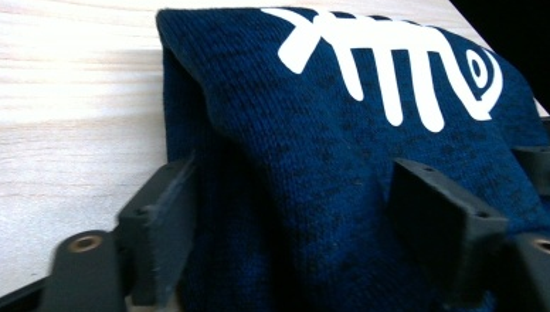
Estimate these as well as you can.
pixel <197, 294> depth: 89 millimeters
pixel <53, 85> depth from viewpoint: 114 millimeters
camera range to pixel <433, 112>: 122 millimeters
lens-to-pixel <131, 204> distance: 65 millimeters
depth to pixel <366, 92>: 103 millimeters
pixel <23, 47> depth (from camera): 117 millimeters
pixel <74, 179> depth: 100 millimeters
